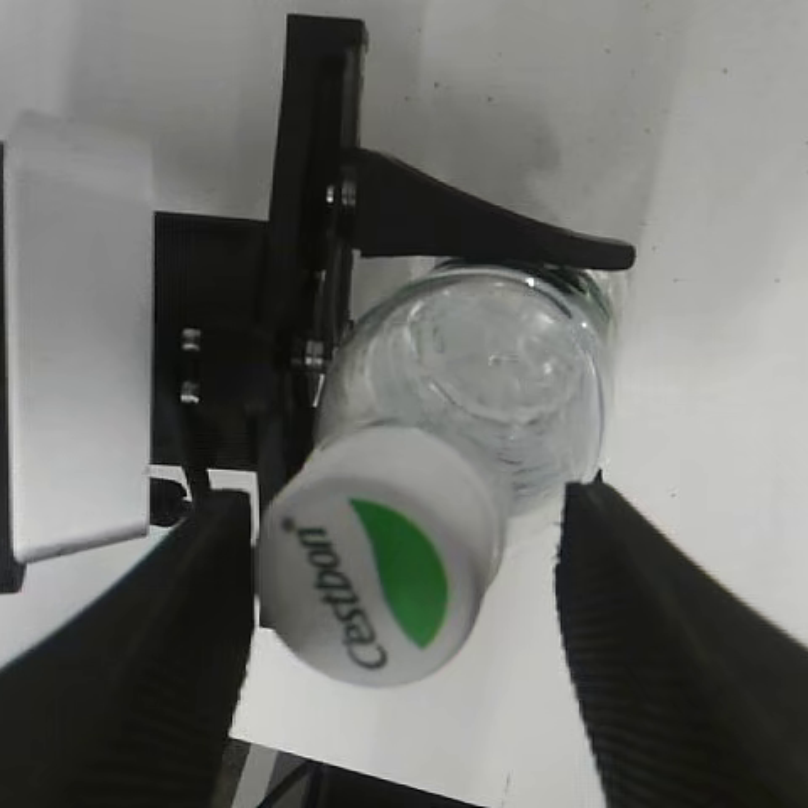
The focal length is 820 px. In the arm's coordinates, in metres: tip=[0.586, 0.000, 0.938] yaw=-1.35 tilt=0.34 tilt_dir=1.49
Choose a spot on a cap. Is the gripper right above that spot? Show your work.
Cap: at (379, 578)
Spot straight below the gripper: (407, 545)
Offset right in the image ≈ 0.002 m
Offset up in the image ≈ 0.006 m (measured parallel to the ground, though from here the point appears below the landing spot)
Image right, in the arm's axes = (cos(yaw), sin(yaw)) = (cos(-1.35), sin(-1.35)) = (0.219, -0.976)
Image up, in the arm's axes = (-sin(yaw), cos(yaw)) = (0.976, 0.219)
Move = offset right × image right + offset up × image up = 0.002 × (0.219, -0.976) + 0.006 × (0.976, 0.219) = (0.006, -0.001) m
Target = tip + move = (0.586, 0.000) + (0.006, -0.001) = (0.592, -0.001) m
Length of the move = √(0.006² + (-0.001)²) = 0.006 m
Lined up (within 0.02 m)? 0.006 < 0.02, so yes
